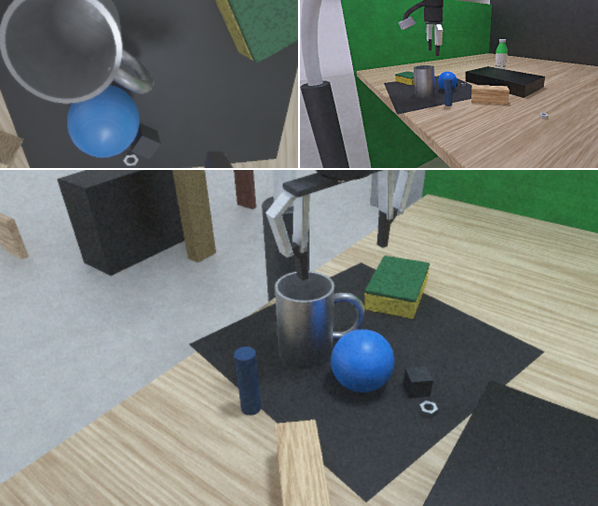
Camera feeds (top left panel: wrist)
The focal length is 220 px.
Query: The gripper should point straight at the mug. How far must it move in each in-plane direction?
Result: Left: 46 millimetres, up: 18 millimetres.
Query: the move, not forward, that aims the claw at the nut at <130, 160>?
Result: Right: 15 millimetres, down: 129 millimetres.
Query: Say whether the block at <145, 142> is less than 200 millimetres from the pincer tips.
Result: Yes.
